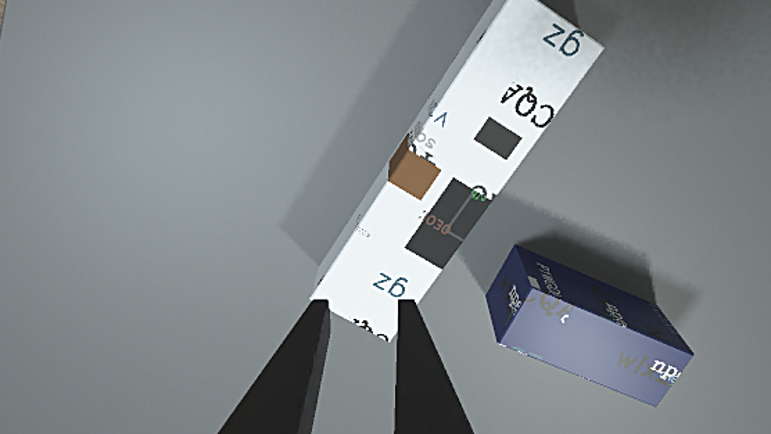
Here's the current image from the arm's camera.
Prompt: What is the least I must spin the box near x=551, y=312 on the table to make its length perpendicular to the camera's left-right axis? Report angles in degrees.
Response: 70

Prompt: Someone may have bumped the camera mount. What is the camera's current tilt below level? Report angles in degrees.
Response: 68

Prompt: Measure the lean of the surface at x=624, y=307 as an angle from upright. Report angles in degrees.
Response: 0

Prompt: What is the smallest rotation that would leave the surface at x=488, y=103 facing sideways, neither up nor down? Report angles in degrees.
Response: 90

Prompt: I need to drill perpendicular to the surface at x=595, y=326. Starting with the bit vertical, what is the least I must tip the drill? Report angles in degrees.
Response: 0

